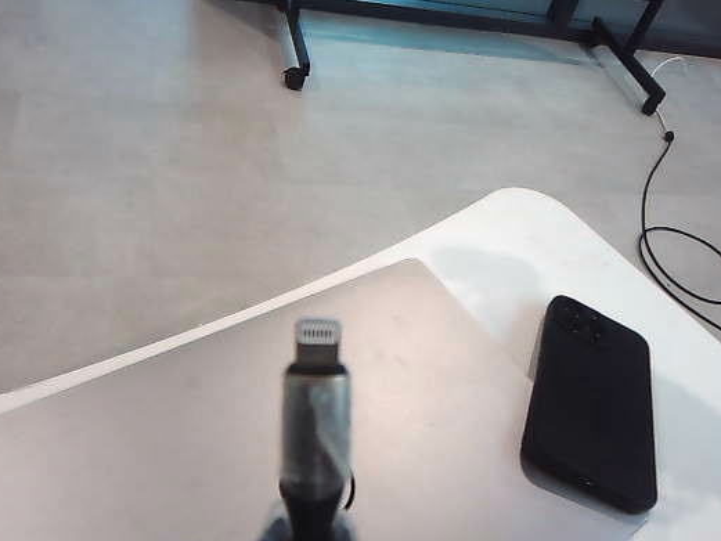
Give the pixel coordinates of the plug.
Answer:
(316, 338)

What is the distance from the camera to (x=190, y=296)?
4.191 ft

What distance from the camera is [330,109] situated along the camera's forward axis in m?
1.85

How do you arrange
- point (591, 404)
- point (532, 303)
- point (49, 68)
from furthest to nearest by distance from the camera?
point (49, 68), point (532, 303), point (591, 404)

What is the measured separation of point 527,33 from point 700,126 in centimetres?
72.9

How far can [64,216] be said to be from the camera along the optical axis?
135.7cm

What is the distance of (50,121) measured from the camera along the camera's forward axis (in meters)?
1.56

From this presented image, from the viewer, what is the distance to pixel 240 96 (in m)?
1.80

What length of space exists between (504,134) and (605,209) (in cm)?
39.0

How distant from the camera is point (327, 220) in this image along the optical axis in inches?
59.90

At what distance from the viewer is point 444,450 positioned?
0.36m

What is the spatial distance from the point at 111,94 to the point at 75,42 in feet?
0.88

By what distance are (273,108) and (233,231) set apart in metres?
0.53

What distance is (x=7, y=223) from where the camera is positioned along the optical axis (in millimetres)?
1310

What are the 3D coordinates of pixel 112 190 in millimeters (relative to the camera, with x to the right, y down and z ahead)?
(-560, -181, 1441)

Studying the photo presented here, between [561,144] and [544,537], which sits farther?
[561,144]

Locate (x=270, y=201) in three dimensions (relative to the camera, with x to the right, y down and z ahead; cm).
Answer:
(-21.7, -16.7, 152.6)

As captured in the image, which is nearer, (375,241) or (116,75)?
(375,241)
